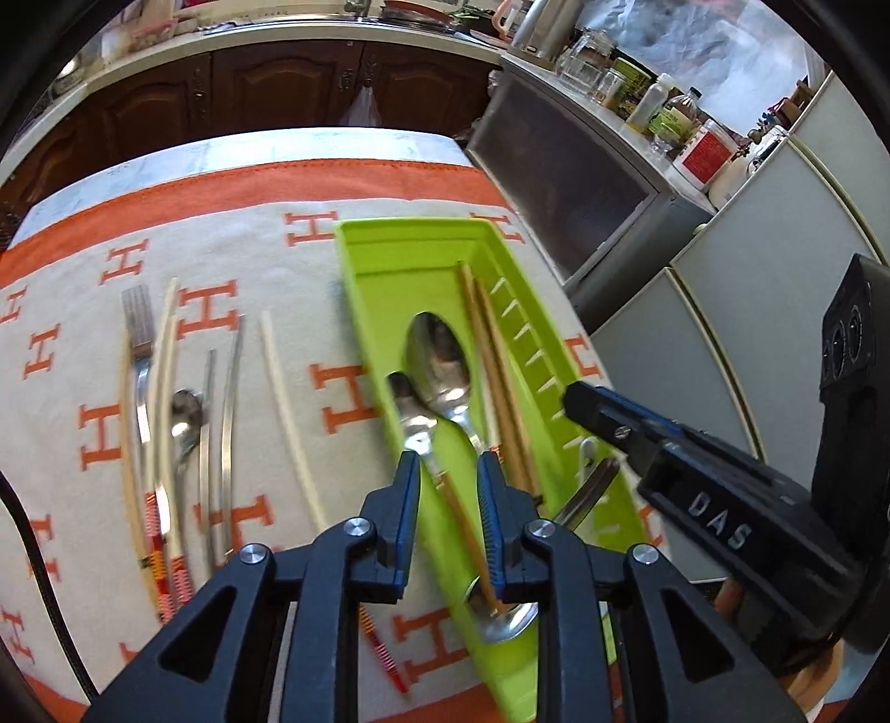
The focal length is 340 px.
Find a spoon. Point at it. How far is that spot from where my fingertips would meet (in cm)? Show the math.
Where the fingertips would meet: at (442, 466), depth ≈ 13.1 cm
Spoon: at (434, 355), depth ≈ 19.6 cm
Ahead = object depth - fingertip depth = 19.6 - 13.1 = 6.5 cm
Right of the fingertips ≈ -0.5 cm
Down from the fingertips ≈ -4.8 cm
Straight-line distance = √(ahead² + right² + down²) = √(6.5² + (-0.5)² + (-4.8)²) = 8.1 cm
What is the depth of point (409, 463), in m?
0.11
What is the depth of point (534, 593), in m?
0.07
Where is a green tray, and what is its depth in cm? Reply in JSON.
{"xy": [400, 265], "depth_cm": 24.0}
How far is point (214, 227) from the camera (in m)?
0.22
